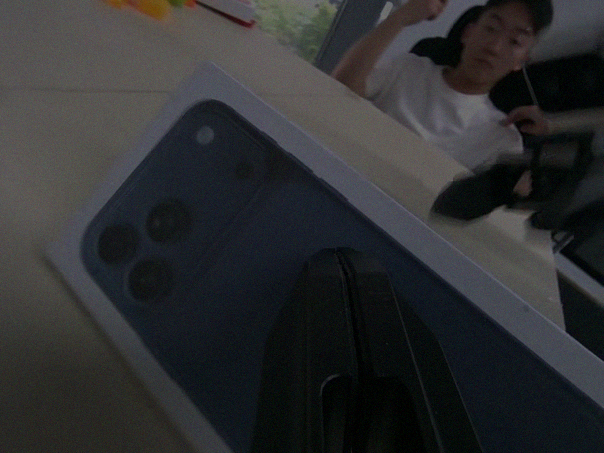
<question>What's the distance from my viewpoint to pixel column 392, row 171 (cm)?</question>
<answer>About 41.2 cm.</answer>
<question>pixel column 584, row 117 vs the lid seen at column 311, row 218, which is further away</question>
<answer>Pixel column 584, row 117.</answer>
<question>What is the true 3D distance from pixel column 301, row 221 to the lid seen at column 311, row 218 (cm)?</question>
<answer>About 0.3 cm.</answer>
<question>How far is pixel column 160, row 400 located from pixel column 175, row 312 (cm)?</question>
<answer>About 2.8 cm.</answer>
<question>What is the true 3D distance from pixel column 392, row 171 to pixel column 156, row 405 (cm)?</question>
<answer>About 35.0 cm.</answer>
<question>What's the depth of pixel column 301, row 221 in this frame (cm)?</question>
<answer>About 11.7 cm.</answer>
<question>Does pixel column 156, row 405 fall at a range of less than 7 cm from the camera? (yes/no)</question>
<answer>No.</answer>
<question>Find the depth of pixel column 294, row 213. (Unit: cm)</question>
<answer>About 11.8 cm.</answer>
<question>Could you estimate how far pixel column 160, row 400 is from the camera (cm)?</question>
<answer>About 11.8 cm.</answer>
